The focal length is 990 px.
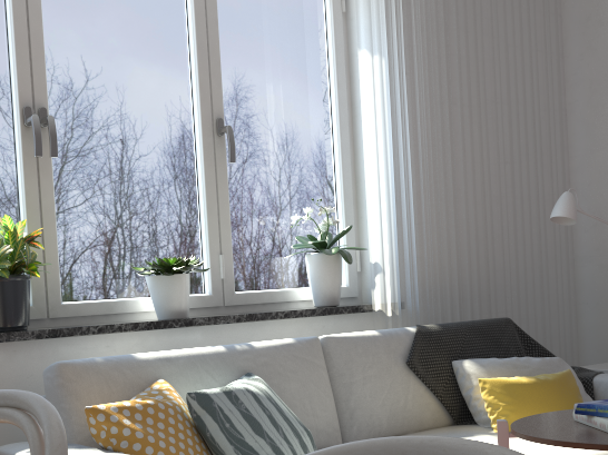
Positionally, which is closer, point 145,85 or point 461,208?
point 145,85

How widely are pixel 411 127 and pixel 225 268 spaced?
1.00m

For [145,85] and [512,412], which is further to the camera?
[145,85]

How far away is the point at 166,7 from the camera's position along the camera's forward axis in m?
3.91

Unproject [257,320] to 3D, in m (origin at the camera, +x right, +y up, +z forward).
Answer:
(-0.17, -0.35, 3.70)

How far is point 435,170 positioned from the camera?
4294 mm

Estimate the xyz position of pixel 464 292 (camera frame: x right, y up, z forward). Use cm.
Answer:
(70, -29, 438)

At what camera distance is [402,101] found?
166 inches

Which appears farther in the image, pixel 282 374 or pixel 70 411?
pixel 282 374

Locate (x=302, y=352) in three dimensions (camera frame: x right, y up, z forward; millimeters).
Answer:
(-5, -434, 3428)

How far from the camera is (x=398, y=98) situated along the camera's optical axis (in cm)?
418

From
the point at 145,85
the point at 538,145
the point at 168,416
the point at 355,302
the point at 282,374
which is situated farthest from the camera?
the point at 538,145

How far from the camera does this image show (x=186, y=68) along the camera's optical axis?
3.94 metres

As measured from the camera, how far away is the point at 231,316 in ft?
11.9

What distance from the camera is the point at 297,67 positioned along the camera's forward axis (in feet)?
14.1

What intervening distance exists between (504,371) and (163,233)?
4.59 ft

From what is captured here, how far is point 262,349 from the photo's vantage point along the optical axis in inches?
131

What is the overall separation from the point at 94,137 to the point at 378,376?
4.48ft

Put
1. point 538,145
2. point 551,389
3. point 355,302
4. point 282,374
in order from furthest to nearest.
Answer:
1. point 538,145
2. point 355,302
3. point 551,389
4. point 282,374

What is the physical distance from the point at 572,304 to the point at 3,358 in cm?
295

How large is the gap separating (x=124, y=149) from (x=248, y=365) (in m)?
1.02

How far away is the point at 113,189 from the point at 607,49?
2.53 meters

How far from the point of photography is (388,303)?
4.06 metres
